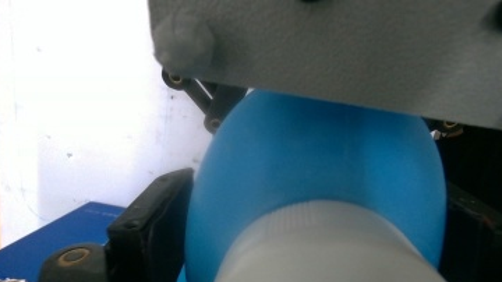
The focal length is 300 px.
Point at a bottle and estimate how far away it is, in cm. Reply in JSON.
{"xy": [317, 226], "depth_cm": 5.6}
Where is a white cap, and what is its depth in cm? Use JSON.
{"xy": [324, 274], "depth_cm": 4.7}
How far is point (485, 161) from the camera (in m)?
0.342
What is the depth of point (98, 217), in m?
0.342
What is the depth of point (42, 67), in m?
0.339
